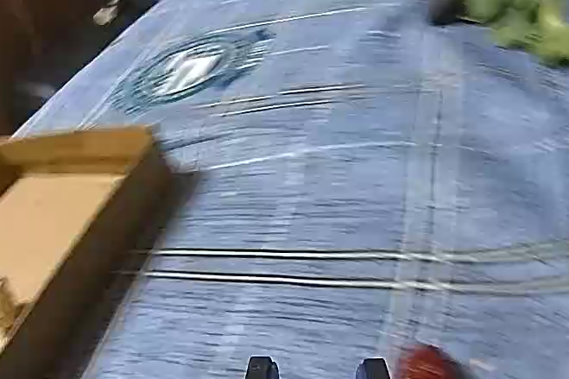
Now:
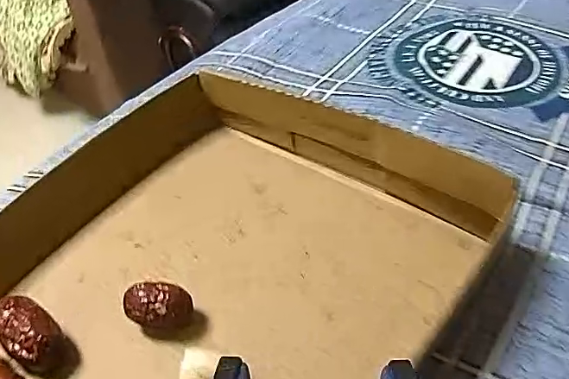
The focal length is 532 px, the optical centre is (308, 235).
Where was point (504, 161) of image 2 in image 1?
[186, 126]
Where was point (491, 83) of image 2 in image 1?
[193, 80]
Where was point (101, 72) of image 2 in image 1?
out of view
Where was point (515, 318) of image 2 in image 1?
[177, 214]
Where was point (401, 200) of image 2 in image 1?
[116, 175]
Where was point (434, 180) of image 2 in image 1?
[120, 151]
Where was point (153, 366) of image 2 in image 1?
out of view
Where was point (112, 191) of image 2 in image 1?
out of view
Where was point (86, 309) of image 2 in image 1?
out of view
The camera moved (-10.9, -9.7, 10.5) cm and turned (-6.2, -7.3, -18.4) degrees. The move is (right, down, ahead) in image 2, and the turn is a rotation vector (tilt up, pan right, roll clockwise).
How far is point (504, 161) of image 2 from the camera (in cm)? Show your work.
Same point in image 1: (186, 126)
Lens distortion: too large to triangulate
Depth by eye ≈ 26.5 cm
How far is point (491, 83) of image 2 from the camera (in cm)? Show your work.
Same point in image 1: (193, 80)
Lens distortion: too large to triangulate
Depth by eye ≈ 31.9 cm
